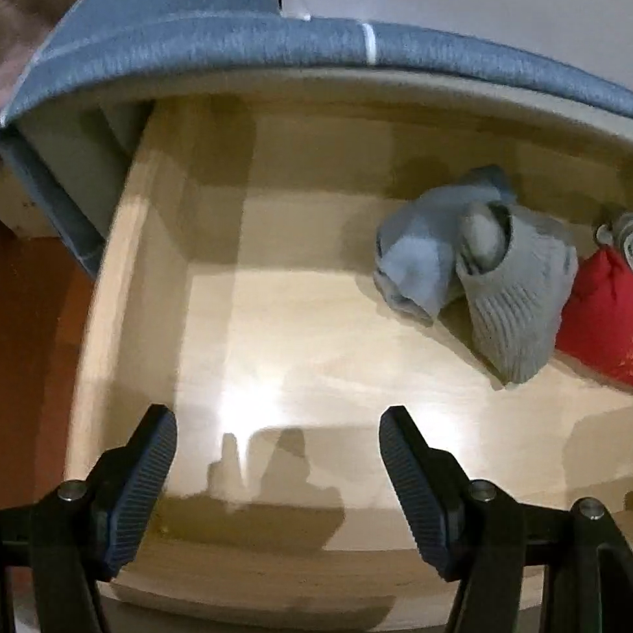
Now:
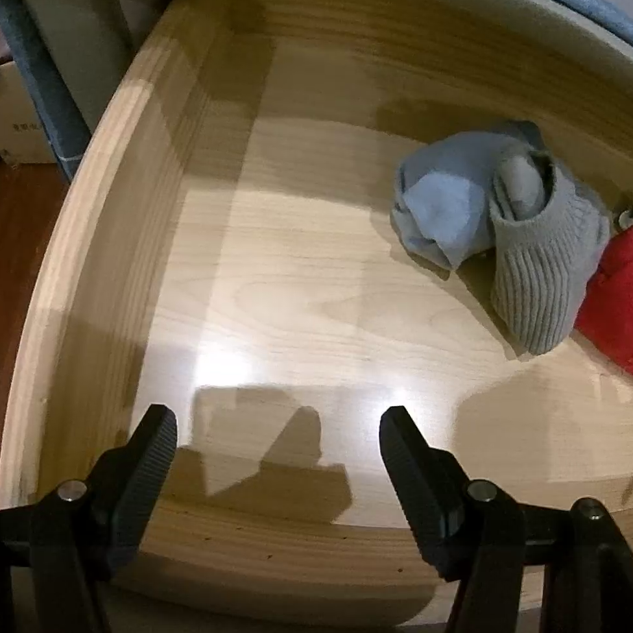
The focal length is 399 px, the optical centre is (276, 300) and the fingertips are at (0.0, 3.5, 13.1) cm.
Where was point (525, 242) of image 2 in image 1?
[490, 291]
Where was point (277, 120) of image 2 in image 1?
[265, 198]
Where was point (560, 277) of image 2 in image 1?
[529, 314]
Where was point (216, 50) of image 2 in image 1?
[202, 140]
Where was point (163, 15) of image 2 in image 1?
[148, 122]
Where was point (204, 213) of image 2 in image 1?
[210, 296]
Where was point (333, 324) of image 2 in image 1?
[332, 381]
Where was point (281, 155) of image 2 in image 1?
[272, 232]
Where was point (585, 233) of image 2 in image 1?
[552, 267]
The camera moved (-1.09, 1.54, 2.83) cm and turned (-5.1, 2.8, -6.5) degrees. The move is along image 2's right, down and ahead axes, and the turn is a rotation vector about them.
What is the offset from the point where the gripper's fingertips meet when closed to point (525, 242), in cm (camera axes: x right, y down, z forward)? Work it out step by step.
Match in image 1: (490, 291)
Lens distortion: too large to triangulate
Depth by eye: about 13.6 cm
Right of the camera: about 10.0 cm
Down from the camera: about -2.3 cm
From the fingertips = (right, down, depth) - fingertips = (10.0, -2.3, 13.6) - (0.0, 3.5, 13.1) = (10.0, -5.8, 0.5) cm
If I closed now, would that point be between the fingertips? no
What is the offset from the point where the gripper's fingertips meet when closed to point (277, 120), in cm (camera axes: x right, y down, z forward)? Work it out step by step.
Match in image 1: (265, 198)
Lens distortion: too large to triangulate
Depth by eye: about 20.7 cm
Right of the camera: about 0.1 cm
Down from the camera: about -10.1 cm
From the fingertips = (right, down, depth) - fingertips = (0.1, -10.1, 20.7) - (0.0, 3.5, 13.1) = (0.1, -13.6, 7.6) cm
If I closed now, would that point be between the fingertips? no
